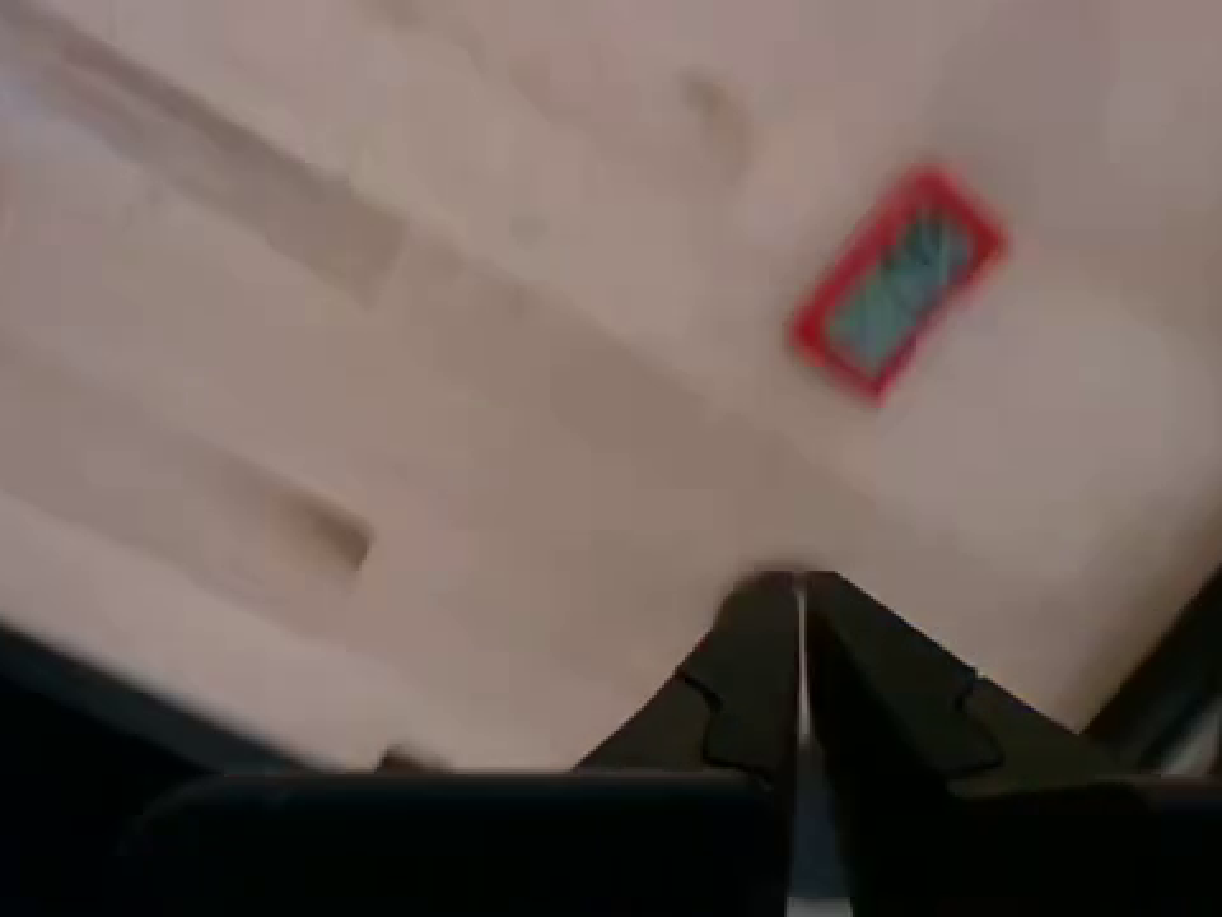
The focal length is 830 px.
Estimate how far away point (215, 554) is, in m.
0.265
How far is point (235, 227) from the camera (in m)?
0.239
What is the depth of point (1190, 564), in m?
0.269
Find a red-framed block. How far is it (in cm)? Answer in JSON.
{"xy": [899, 284], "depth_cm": 23.5}
